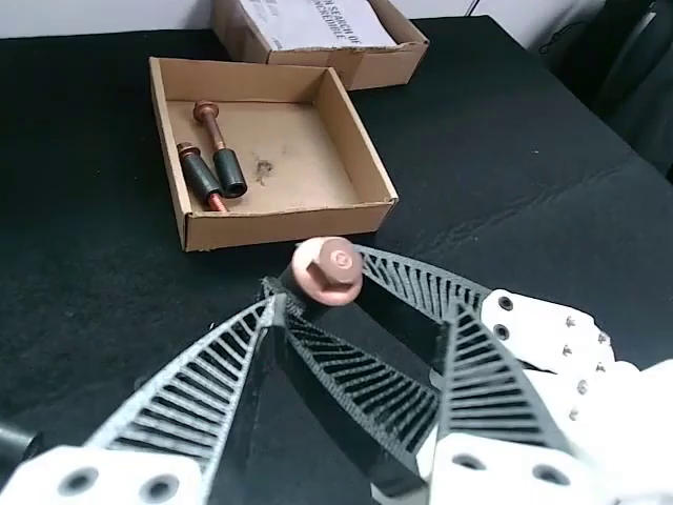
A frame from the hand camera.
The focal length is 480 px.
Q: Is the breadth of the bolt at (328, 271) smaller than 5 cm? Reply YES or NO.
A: YES.
